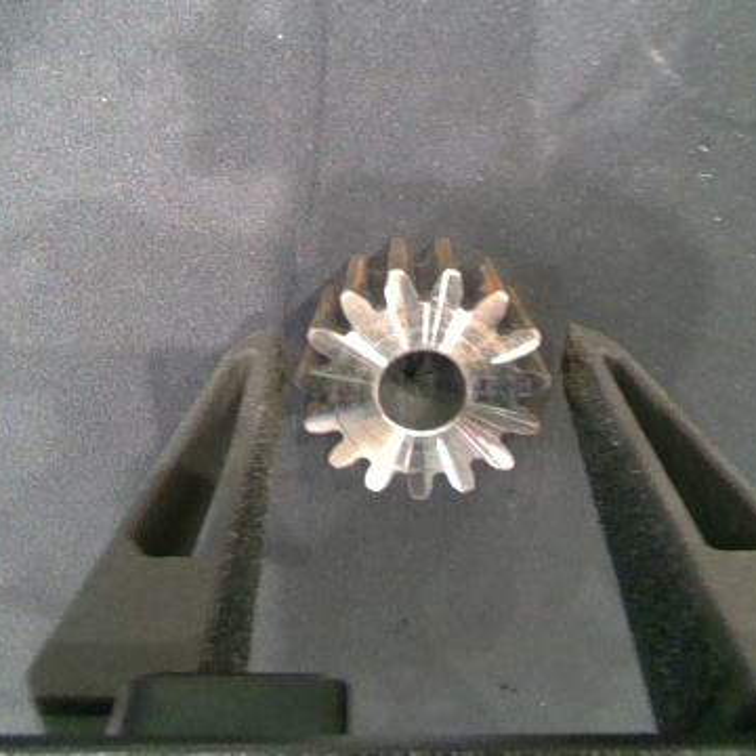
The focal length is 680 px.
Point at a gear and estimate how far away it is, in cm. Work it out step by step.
Position in the image: (421, 374)
Opposite edges: (310, 341), (541, 396)
Span in pixels = √((541 − 310)² + (396 − 341)²) = 237 px
True span ≈ 3.9 cm
Depth = focal length × true span ÷ span in pixels = 680 × 3.9 ÷ 237 = 11.2 cm
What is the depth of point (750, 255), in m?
0.13
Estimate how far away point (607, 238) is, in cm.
12.7
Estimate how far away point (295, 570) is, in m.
0.16
